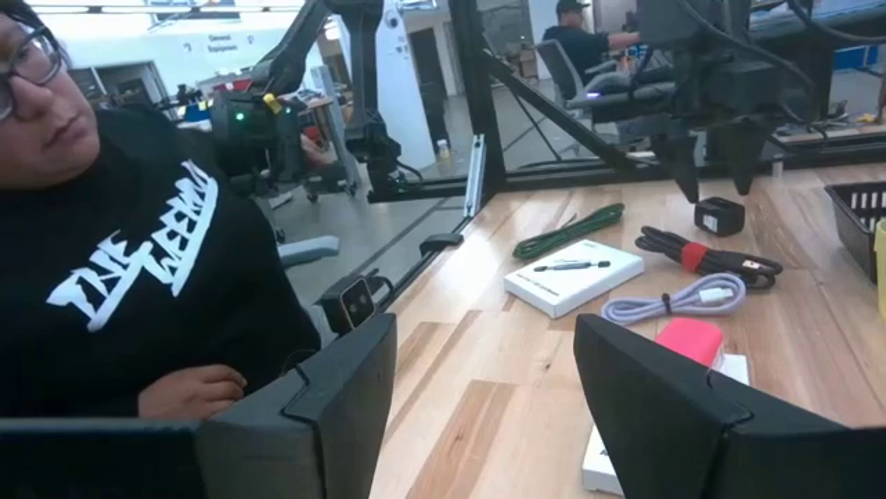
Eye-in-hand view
For the fingers to line up with the black sweatshirt at 146,291, the hand should shift 281 mm left.
Counting only the direction the gripper points, the black sweatshirt at 146,291 is ahead of the jaw tips by 268 mm.
